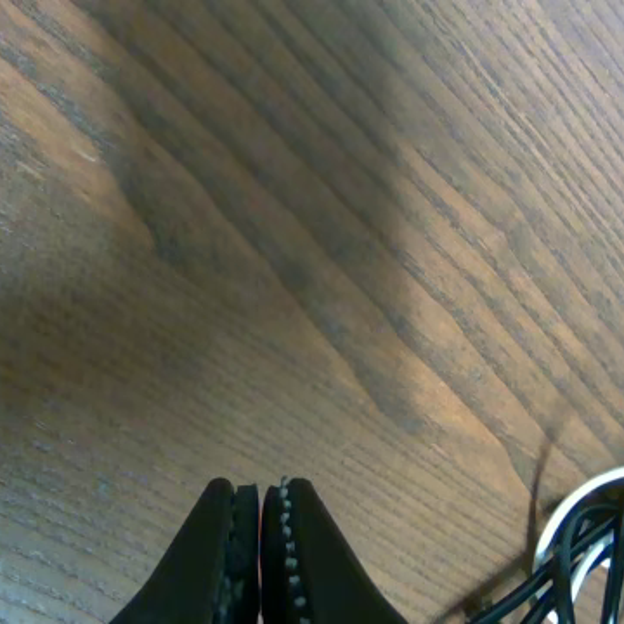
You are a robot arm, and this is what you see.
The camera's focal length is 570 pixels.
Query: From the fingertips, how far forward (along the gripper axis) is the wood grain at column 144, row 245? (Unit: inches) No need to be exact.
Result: roughly 2 in
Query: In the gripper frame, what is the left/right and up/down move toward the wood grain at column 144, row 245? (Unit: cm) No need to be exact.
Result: left 3 cm / up 3 cm
